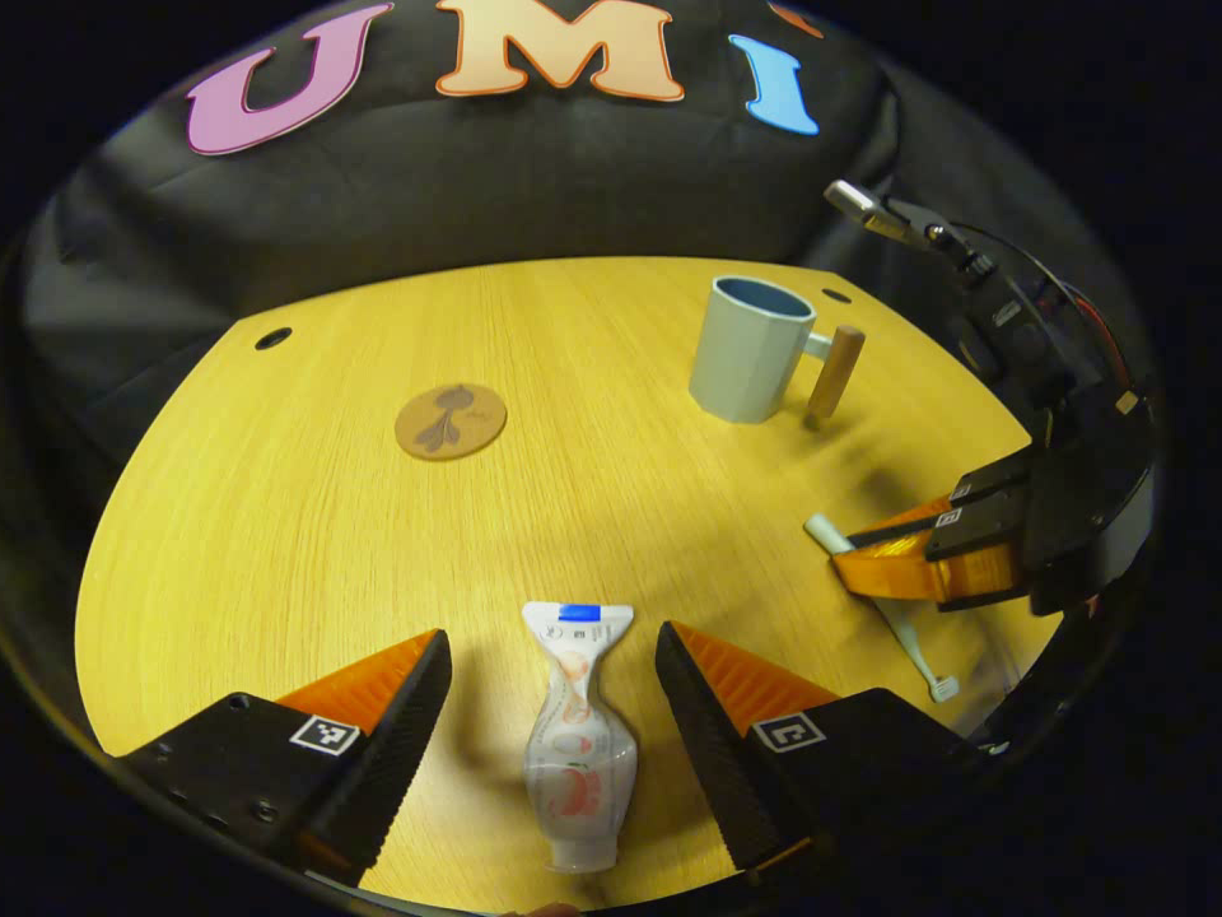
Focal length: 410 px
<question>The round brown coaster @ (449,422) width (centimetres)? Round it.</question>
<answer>8cm</answer>
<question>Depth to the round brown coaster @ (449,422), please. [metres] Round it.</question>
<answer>0.27m</answer>
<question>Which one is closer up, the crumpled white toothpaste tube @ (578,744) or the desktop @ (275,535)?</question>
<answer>the crumpled white toothpaste tube</answer>
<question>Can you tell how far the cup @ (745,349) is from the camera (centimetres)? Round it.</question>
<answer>23cm</answer>
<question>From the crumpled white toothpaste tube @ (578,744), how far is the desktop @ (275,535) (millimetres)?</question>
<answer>215mm</answer>
